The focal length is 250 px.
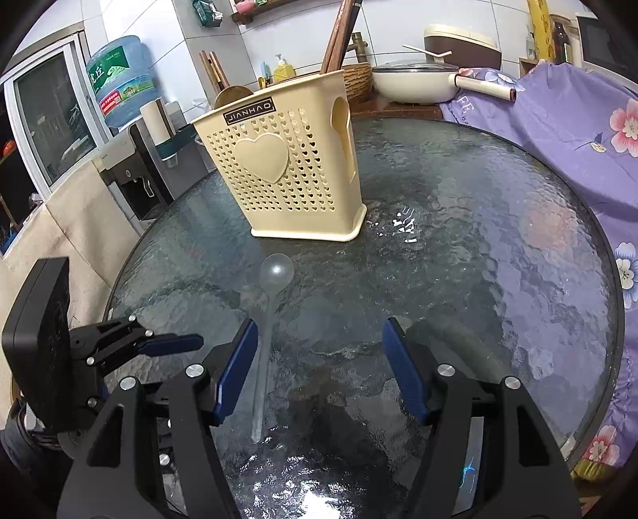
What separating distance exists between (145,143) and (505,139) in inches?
41.90

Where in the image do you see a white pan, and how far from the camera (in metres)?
[414, 81], 0.506 metres

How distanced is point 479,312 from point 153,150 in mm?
1008

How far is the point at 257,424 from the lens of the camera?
0.138m

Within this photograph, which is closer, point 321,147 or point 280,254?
point 321,147

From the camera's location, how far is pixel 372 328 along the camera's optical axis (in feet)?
0.568

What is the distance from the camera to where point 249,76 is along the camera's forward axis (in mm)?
924

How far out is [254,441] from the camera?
0.423ft

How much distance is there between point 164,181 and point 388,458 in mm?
1011

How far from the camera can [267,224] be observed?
0.894ft

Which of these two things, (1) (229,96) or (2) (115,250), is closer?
(1) (229,96)

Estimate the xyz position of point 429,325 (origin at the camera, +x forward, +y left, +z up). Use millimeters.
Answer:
(161, -81, -49)

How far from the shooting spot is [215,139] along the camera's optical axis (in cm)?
19.8

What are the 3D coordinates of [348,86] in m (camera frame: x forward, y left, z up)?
(0.630, -0.092, 0.535)

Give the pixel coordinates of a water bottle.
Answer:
[119, 80]

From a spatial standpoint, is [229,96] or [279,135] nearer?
[279,135]

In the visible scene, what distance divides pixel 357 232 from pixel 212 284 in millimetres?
166

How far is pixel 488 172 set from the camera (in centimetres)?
27.6

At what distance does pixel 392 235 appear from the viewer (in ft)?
0.772
